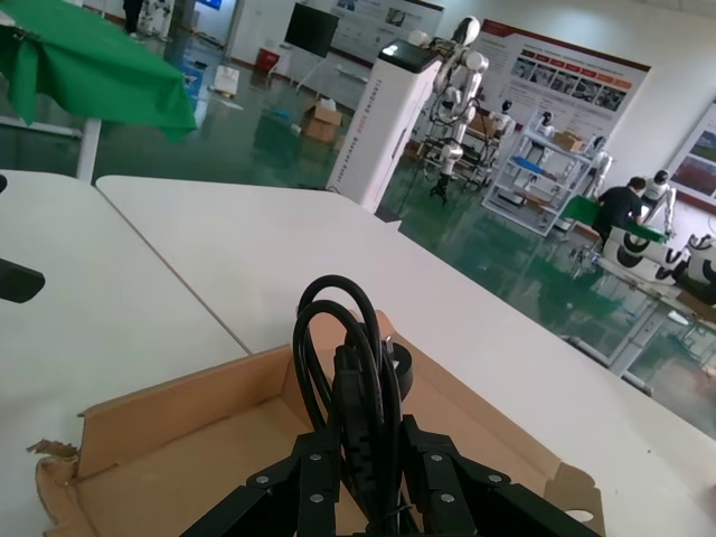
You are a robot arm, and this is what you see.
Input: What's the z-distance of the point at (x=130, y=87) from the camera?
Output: Approx. 1.691 m.
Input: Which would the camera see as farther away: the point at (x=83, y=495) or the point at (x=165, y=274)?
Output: The point at (x=165, y=274).
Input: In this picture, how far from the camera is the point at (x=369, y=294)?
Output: Approx. 0.649 m.
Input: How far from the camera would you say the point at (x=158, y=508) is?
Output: Approx. 0.271 m.
